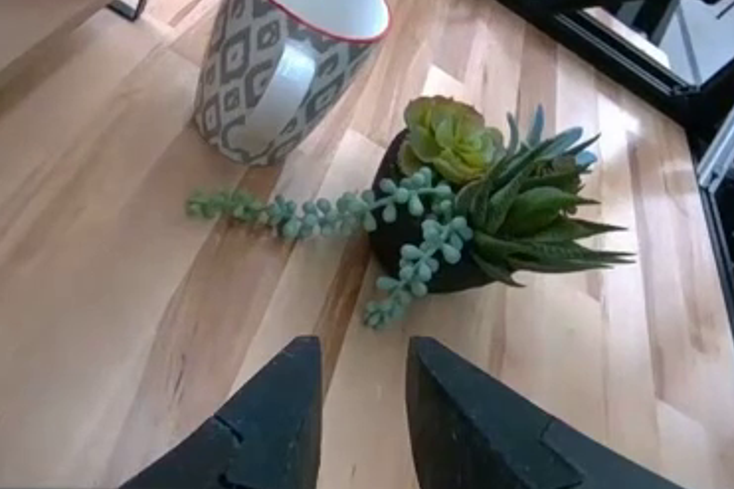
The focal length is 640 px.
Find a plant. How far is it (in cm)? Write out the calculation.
Location: (452, 143)
Endpoints: (408, 133), (503, 152)
Size in the image = √((503 - 408)² + (152 - 133)²) = 97 px
Real size ≈ 5.4 cm
Distance from the camera = focal length · real size / size in the image = 640 · 5.4 / 97 = 35.6 cm
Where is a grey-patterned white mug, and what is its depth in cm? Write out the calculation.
Location: (262, 74)
Endpoints: (219, 9), (339, 96)
Size in the image = √((339 - 219)² + (96 - 9)²) = 148 px
Real size ≈ 7.4 cm
Distance from the camera = focal length · real size / size in the image = 640 · 7.4 / 148 = 32.0 cm
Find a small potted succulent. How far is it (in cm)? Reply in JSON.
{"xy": [463, 210], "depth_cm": 32.2}
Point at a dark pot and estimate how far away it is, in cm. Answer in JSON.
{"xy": [456, 278], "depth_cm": 33.7}
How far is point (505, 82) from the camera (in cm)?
59.6
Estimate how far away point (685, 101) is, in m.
0.726
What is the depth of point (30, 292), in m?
0.272
